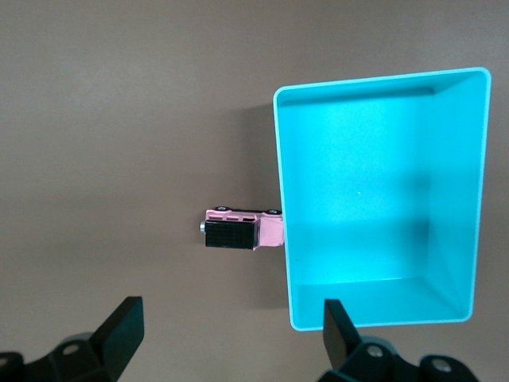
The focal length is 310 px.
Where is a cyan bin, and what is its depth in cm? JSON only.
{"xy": [374, 200], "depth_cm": 43.1}
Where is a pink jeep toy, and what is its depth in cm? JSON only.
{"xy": [242, 230], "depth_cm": 42.4}
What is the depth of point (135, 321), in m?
0.142
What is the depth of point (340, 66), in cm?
39.0
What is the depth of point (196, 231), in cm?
44.3
